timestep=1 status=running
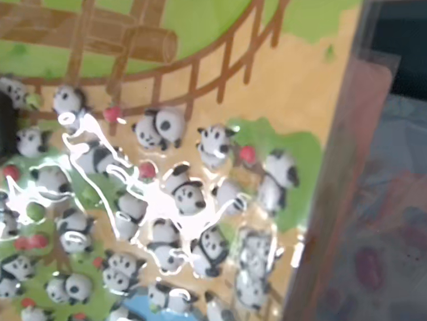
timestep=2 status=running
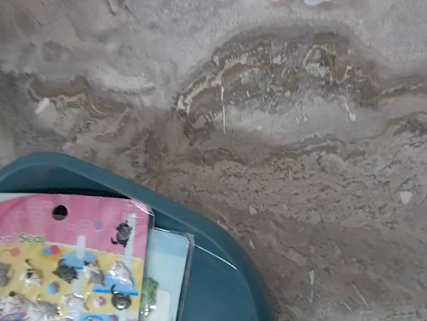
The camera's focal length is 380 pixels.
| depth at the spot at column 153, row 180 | 24.1 centimetres. |
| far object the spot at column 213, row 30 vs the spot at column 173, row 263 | The spot at column 213, row 30. |
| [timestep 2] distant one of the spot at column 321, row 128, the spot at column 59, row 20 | The spot at column 59, row 20. |
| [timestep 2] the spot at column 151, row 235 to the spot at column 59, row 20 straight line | 18.3 centimetres. |
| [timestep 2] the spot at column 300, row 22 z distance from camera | 22.8 centimetres. |
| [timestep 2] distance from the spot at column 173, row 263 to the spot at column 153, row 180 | 5.4 centimetres. |
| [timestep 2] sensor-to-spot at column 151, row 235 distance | 20.9 centimetres. |
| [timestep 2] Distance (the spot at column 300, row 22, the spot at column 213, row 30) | 5.5 centimetres. |
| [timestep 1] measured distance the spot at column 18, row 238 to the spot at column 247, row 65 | 7.4 centimetres. |
